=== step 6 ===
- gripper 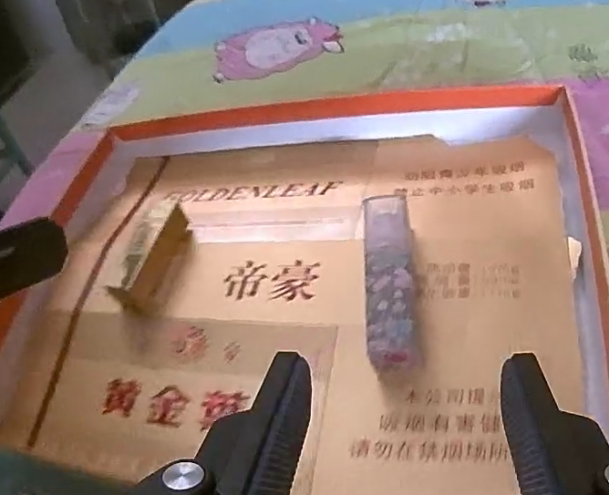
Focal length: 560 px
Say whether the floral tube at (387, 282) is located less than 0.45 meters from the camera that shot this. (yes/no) yes
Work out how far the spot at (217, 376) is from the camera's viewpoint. 0.248 meters
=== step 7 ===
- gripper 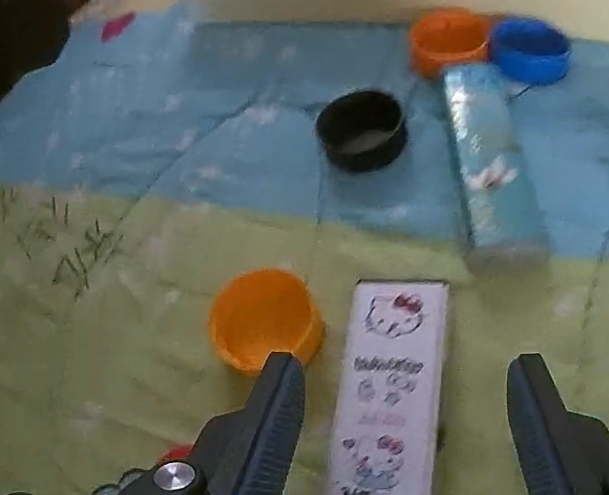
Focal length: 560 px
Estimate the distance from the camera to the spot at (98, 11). 0.315 meters
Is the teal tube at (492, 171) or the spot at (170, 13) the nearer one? the teal tube at (492, 171)
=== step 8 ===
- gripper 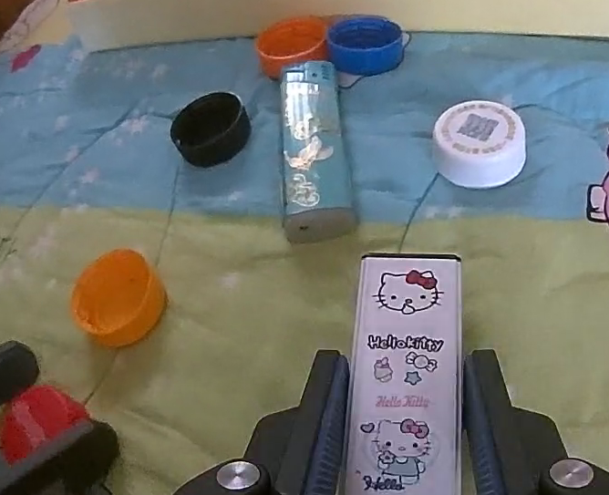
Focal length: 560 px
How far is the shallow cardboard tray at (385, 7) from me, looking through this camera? 0.222 meters
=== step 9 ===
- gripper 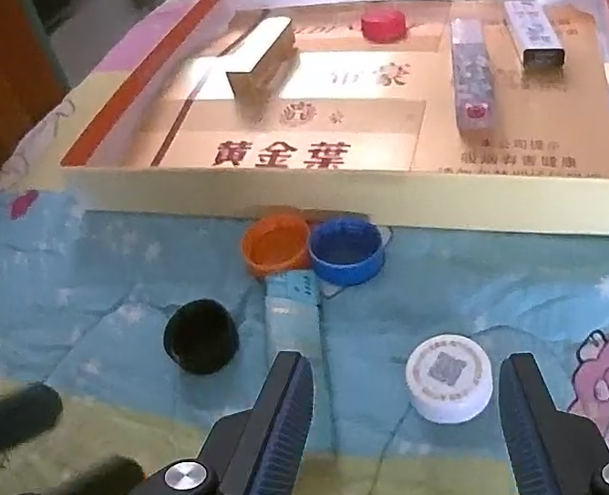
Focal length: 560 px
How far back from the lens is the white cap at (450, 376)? 0.181 meters
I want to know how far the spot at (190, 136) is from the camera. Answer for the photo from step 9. 0.328 meters
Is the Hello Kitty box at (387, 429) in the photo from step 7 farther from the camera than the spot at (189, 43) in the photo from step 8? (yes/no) no
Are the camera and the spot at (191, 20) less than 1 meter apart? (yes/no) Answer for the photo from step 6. yes
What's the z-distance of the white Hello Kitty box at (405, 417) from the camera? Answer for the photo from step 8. 0.115 meters
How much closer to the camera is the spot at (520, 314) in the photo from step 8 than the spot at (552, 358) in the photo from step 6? 0.065 meters
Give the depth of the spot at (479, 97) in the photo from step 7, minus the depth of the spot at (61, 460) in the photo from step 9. -0.035 meters
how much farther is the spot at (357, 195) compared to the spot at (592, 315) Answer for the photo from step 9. 0.047 meters
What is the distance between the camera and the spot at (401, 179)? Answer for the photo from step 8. 0.179 meters
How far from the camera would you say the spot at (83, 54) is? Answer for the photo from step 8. 0.290 meters
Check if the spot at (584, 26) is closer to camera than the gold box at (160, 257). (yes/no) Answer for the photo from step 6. no
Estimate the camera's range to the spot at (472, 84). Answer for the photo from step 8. 0.197 meters
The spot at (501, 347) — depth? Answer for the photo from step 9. 0.195 meters
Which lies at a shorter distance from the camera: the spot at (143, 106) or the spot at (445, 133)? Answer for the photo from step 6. the spot at (445, 133)
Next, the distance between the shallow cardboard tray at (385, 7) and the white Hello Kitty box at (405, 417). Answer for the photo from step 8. 0.175 meters
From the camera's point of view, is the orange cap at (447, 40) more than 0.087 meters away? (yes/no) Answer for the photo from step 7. yes
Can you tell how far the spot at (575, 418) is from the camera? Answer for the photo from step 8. 0.122 meters
